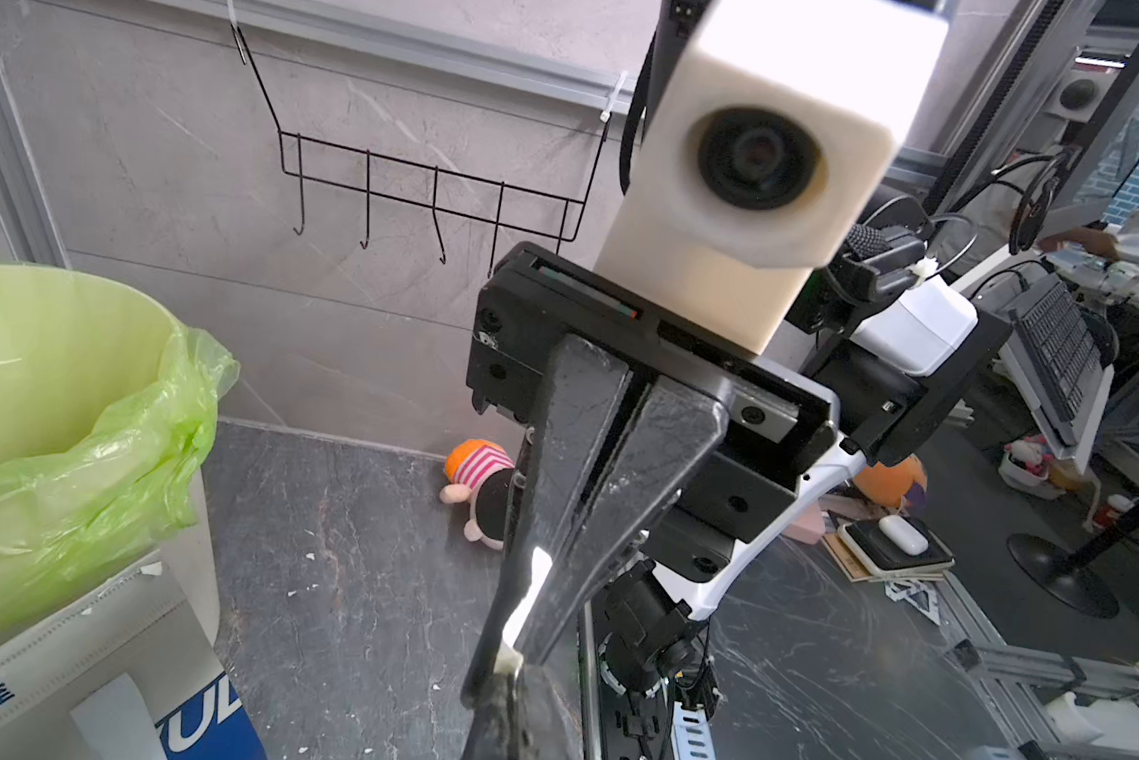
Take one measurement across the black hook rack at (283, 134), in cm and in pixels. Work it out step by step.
True size ≈ 35.6 cm
Opposite edges: (277, 132), (585, 206)
Size in the image = √((585 - 277)² + (206 - 132)²) = 317 px
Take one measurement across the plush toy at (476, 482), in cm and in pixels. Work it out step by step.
True size ≈ 13.4 cm
Opposite edges: (467, 539), (484, 440)
Size in the image = √((484 - 467)² + (539 - 440)²) = 100 px
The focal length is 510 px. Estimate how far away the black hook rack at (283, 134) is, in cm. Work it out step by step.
Depth = focal length × true size / size in the image = 510 × 35.6 / 317 = 57.3 cm
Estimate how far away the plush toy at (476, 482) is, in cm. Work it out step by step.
Depth = focal length × true size / size in the image = 510 × 13.4 / 100 = 68.3 cm
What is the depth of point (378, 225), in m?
0.620
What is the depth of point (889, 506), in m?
0.844
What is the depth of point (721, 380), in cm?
13.0
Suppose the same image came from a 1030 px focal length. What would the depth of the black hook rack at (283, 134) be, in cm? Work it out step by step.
Depth = focal length × true size / size in the image = 1030 × 35.6 / 317 = 115.7 cm
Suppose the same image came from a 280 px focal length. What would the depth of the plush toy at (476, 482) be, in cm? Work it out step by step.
Depth = focal length × true size / size in the image = 280 × 13.4 / 100 = 37.5 cm
